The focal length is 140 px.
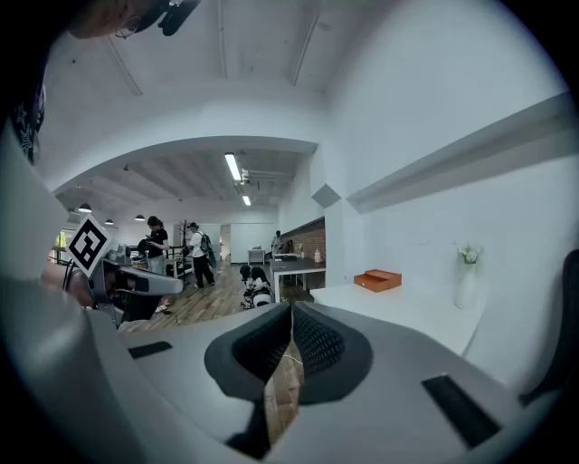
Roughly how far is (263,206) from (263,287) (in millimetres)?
4400

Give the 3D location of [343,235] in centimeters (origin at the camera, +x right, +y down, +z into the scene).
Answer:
(49.4, 0.4, 124.6)

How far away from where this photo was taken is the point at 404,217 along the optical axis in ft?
2.561

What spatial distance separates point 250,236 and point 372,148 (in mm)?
5655

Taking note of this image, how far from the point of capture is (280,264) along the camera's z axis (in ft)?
7.341

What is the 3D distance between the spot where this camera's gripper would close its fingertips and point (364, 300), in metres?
0.759

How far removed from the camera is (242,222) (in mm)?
5895

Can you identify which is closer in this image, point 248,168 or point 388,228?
point 388,228

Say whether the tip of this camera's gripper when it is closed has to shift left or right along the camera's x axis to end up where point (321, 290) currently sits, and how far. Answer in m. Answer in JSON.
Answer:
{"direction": "right", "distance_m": 0.216}

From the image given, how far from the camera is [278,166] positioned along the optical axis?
3.627 metres

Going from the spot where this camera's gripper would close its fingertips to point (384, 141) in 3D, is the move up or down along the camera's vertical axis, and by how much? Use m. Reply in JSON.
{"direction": "up", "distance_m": 0.686}

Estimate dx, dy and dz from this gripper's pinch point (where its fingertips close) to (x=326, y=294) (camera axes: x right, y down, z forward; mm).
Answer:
(230, 326, 713)

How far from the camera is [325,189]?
1336 mm

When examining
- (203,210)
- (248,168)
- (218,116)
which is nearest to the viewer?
(218,116)

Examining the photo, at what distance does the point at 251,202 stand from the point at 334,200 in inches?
207.67

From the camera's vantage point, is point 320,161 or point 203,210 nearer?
point 320,161

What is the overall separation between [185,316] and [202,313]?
11.13 inches

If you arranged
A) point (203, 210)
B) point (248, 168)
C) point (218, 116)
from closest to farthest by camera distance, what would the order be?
point (218, 116) < point (248, 168) < point (203, 210)

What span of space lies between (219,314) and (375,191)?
271.0cm

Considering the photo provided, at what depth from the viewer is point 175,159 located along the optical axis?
9.882 feet

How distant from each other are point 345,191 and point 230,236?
559.3cm

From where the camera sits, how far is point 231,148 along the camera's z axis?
1.410 metres

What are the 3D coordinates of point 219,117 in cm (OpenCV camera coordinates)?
(-83.5, -136.6, 118.5)

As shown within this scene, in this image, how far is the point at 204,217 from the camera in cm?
566.8

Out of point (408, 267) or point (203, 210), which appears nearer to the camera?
point (408, 267)

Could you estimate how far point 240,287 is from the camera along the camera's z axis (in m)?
3.369

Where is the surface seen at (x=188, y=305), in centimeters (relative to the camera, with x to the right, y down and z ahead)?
(-198.5, 137.4, 209.5)
